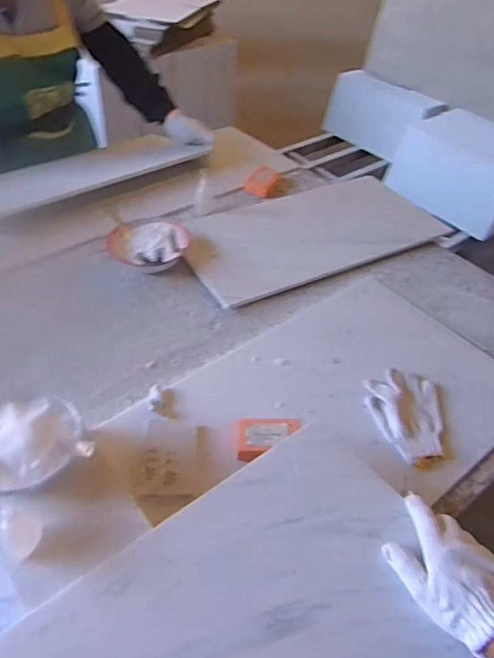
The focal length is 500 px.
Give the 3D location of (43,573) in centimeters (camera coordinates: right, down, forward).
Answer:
(-22.0, 26.6, 52.0)

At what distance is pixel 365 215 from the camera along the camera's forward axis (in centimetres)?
121.3

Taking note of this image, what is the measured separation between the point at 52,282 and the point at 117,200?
0.276 metres

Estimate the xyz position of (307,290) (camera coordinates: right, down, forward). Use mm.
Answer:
(124, -77, 1028)

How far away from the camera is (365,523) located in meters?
0.568

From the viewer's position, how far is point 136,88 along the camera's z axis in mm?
1357

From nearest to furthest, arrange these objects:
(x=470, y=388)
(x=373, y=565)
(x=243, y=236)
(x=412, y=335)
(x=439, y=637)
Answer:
(x=439, y=637)
(x=373, y=565)
(x=470, y=388)
(x=412, y=335)
(x=243, y=236)

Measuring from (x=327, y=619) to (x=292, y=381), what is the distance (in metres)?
0.400

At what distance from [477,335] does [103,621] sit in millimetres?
785

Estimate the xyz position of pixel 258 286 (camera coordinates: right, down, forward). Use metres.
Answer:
(0.023, -0.082, 1.016)

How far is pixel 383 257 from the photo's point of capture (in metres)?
1.082

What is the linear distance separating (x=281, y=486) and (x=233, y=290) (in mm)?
497

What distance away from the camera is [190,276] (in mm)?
1023

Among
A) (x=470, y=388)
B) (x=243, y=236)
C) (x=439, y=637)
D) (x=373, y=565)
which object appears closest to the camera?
(x=439, y=637)

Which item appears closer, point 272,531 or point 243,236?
point 272,531

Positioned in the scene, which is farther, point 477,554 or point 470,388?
point 470,388

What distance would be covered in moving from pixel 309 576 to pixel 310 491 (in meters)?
0.100

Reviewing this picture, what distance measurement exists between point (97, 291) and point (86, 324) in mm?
90

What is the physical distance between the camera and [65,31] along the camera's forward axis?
118.1cm

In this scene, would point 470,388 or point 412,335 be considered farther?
point 412,335

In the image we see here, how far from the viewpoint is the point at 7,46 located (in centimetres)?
114.4

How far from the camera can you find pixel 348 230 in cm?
116.1

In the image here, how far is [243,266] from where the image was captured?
1049 millimetres
